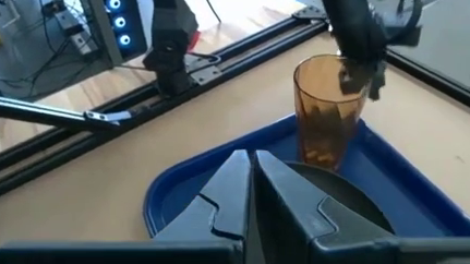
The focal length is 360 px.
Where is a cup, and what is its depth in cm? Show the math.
Position in the image: (326, 122)
Opposite edges: (294, 98), (357, 121)
Size in pixels = √((357 - 294)² + (121 - 98)²) = 67 px
Real size ≈ 8.3 cm
Distance from the camera = focal length · real size / size in pixels = 360 · 8.3 / 67 = 44.6 cm
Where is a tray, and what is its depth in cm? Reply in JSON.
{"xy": [177, 192], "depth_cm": 51.9}
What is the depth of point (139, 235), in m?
0.473
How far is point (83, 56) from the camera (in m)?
1.892
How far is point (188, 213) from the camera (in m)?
0.067
